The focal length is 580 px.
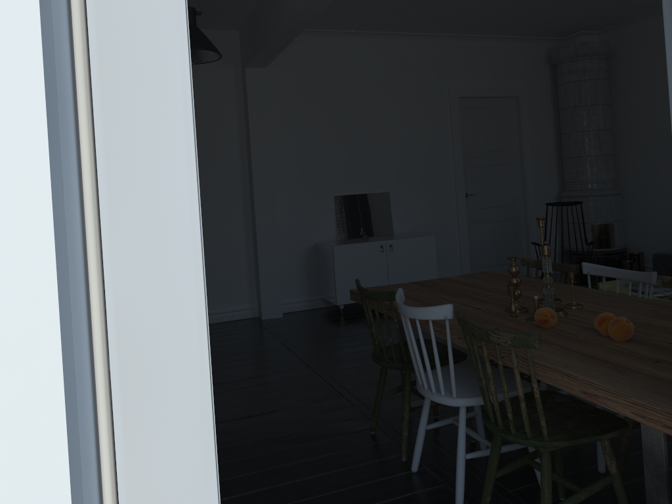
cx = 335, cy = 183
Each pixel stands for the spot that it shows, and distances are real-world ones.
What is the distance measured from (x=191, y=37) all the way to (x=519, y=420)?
97.7 inches

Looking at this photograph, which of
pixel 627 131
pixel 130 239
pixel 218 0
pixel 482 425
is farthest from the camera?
pixel 627 131

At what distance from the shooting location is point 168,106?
291mm

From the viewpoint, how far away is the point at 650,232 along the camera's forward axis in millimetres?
7023

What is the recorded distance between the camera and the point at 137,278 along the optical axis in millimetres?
282

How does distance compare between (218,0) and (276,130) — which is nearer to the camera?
(218,0)

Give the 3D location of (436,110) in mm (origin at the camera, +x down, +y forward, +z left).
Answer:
(-888, 7078, -1226)

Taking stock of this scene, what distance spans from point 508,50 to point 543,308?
579 centimetres

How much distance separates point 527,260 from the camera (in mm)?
3519

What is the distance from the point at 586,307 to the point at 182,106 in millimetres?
2697

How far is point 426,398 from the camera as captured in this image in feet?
8.10

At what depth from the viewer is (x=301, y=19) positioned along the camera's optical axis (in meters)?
4.59

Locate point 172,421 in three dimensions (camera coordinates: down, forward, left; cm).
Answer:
(12, 29, 8)

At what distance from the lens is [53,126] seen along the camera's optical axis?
0.18 meters

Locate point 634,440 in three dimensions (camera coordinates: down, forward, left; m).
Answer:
(1.26, 2.83, -1.46)

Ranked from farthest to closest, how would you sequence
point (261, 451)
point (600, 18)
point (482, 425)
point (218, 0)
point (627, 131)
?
1. point (627, 131)
2. point (600, 18)
3. point (218, 0)
4. point (261, 451)
5. point (482, 425)

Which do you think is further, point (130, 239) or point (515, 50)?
point (515, 50)

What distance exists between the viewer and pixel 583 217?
618 centimetres

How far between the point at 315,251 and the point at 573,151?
11.5ft

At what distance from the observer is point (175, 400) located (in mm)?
287

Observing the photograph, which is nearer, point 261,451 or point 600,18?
point 261,451

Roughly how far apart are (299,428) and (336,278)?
275 cm

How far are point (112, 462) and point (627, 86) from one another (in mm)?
7964
